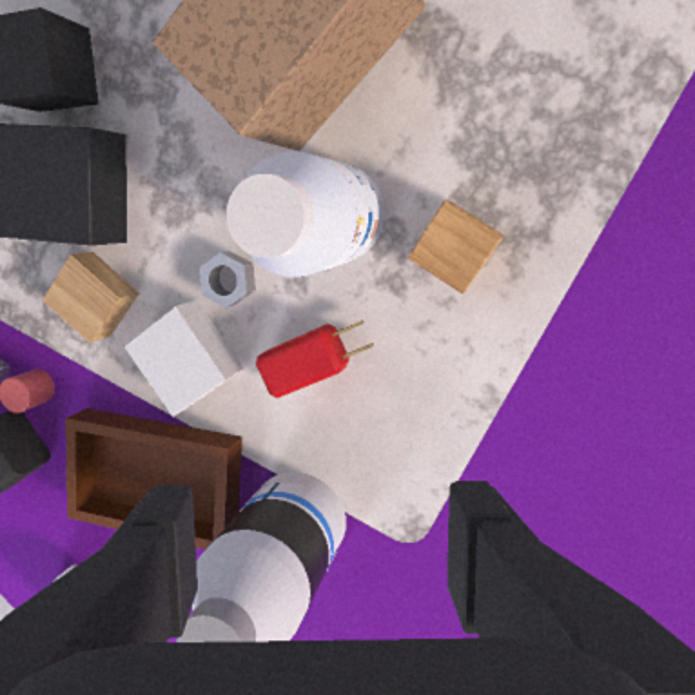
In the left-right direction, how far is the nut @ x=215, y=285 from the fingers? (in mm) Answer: Probably 56 millimeters left.
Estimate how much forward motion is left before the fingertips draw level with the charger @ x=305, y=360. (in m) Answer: It's 0.185 meters.
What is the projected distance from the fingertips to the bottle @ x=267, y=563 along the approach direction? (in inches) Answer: The bottle @ x=267, y=563 is 5.0 inches ahead.
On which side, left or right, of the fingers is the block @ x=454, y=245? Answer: I'd say right.
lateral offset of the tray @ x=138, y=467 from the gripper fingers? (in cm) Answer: Best guess: 11.0 centimeters left.
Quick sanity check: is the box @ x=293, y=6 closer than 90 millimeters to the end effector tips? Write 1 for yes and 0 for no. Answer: 0
